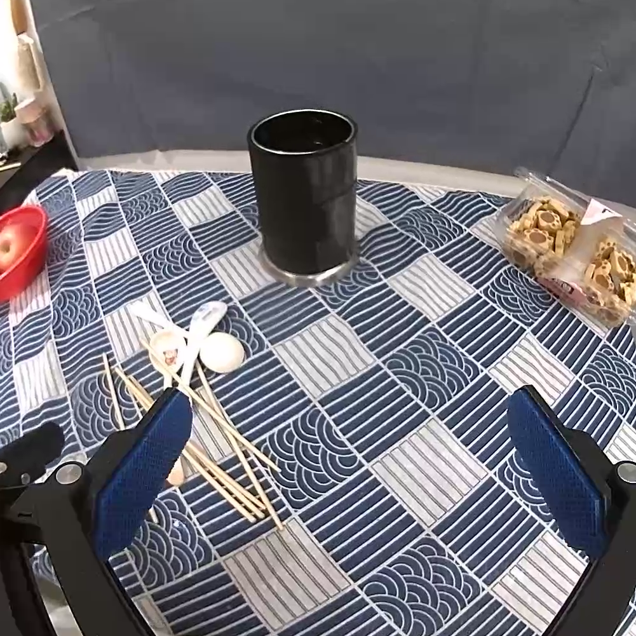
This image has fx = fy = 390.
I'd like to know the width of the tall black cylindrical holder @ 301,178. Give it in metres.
0.097 m
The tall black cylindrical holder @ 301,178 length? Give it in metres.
0.192 m
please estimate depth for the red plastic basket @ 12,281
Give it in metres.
0.385 m
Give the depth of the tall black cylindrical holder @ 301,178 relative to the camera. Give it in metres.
0.336 m
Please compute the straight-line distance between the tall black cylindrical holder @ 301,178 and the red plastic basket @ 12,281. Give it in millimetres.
420 mm
